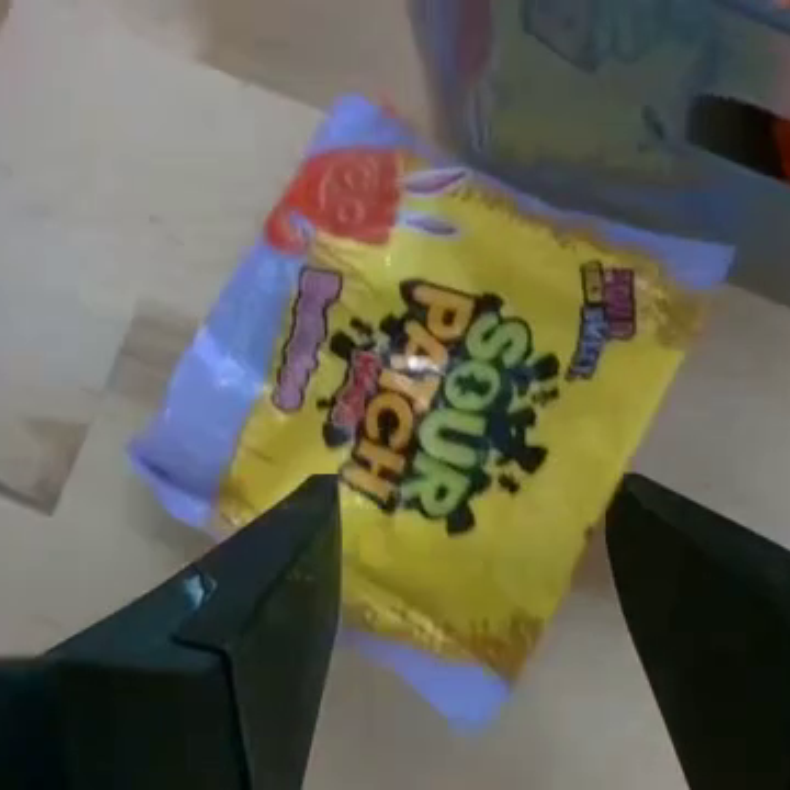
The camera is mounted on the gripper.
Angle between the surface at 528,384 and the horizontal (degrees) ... 17
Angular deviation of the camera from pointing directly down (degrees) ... 3
